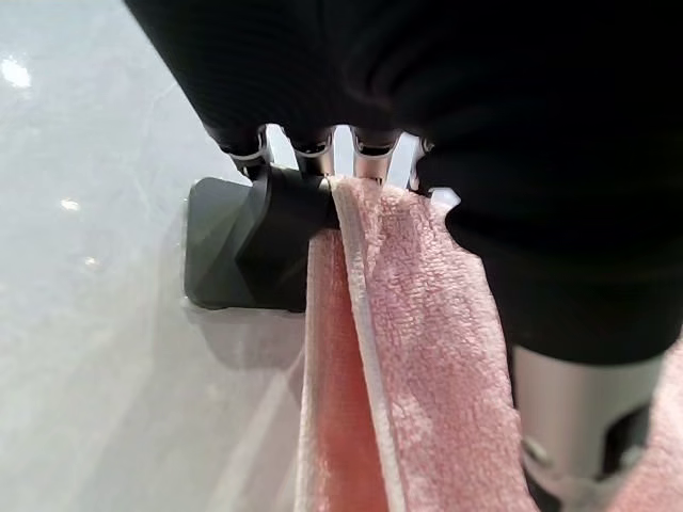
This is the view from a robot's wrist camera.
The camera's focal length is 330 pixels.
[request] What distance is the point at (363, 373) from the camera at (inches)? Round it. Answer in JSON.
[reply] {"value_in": 6}
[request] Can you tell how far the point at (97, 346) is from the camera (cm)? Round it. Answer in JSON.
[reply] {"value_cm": 16}
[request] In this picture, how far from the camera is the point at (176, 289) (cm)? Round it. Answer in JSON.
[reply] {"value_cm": 19}
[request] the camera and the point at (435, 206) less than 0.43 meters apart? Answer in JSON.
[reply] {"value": true}
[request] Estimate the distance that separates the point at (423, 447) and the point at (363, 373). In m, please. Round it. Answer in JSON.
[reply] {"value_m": 0.04}
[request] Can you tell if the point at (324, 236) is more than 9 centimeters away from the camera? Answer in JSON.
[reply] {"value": true}
